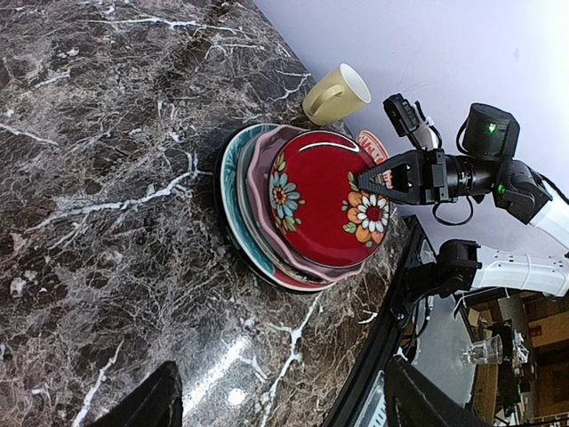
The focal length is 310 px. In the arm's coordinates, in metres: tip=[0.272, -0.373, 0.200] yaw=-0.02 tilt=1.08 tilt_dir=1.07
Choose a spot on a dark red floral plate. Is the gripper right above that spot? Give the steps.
Dark red floral plate: at (331, 221)
Going straight down, the gripper lands at: (136, 358)
Gap right in the picture ~ 0.173 m
Gap up in the picture ~ 0.153 m
Picture right, in the arm's axes = (cos(yaw), sin(yaw)) = (cos(-0.02), sin(-0.02)) = (1.000, -0.020)
Picture up, in the arm's axes = (-sin(yaw), cos(yaw)) = (0.020, 1.000)
Move = gap right * picture right + gap up * picture up = 0.173 * (1.000, -0.020) + 0.153 * (0.020, 1.000) = (0.176, 0.150) m
Target = tip + move = (0.272, -0.373) + (0.176, 0.150) = (0.448, -0.223) m
Distance to move = sqrt(0.176**2 + 0.150**2) = 0.231 m
Lined up (within 0.02 m)? 0.231 >= 0.02, so no
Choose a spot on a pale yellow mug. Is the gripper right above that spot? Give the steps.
Pale yellow mug: at (340, 93)
Going straight down, the gripper lands at: (136, 358)
Gap right in the picture ~ 0.206 m
Gap up in the picture ~ 0.376 m
Picture right, in the arm's axes = (cos(yaw), sin(yaw)) = (cos(-0.02), sin(-0.02)) = (1.000, -0.020)
Picture up, in the arm's axes = (-sin(yaw), cos(yaw)) = (0.020, 1.000)
Move = gap right * picture right + gap up * picture up = 0.206 * (1.000, -0.020) + 0.376 * (0.020, 1.000) = (0.214, 0.372) m
Target = tip + move = (0.272, -0.373) + (0.214, 0.372) = (0.486, -0.001) m
Distance to move = sqrt(0.214**2 + 0.372**2) = 0.429 m
Lined up (within 0.02 m)? 0.429 >= 0.02, so no
